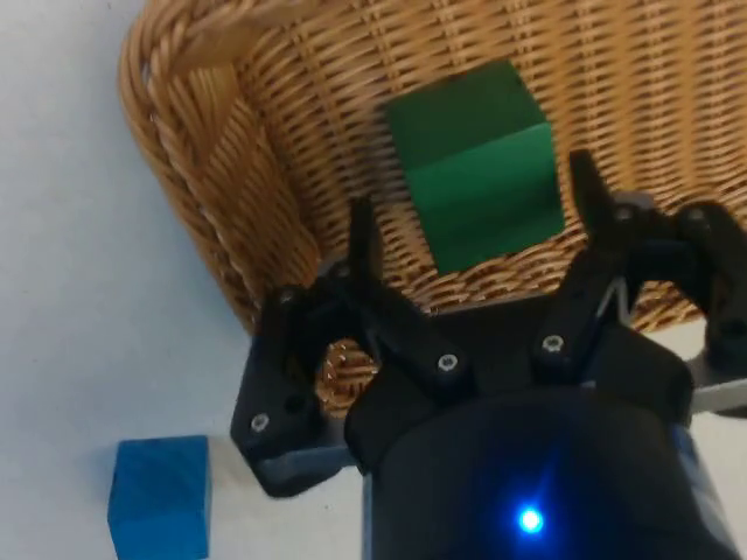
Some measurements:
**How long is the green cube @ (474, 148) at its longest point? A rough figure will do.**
Approx. 7 centimeters.

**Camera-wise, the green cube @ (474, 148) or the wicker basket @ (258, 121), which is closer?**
The green cube.

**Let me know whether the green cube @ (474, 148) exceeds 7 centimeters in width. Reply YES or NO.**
NO.

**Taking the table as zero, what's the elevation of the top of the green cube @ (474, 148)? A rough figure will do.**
Approx. 7 centimeters.

